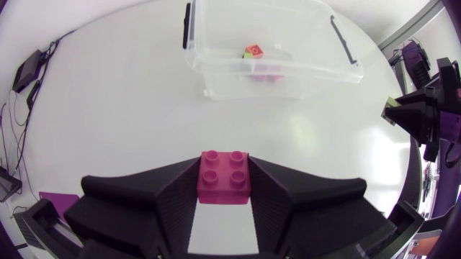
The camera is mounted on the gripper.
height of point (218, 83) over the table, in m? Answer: approx. 0.023 m
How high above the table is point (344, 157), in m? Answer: approx. 0.000 m
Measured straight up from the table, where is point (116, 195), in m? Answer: approx. 0.275 m
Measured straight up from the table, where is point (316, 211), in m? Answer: approx. 0.279 m
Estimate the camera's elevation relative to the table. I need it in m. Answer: approx. 0.319 m
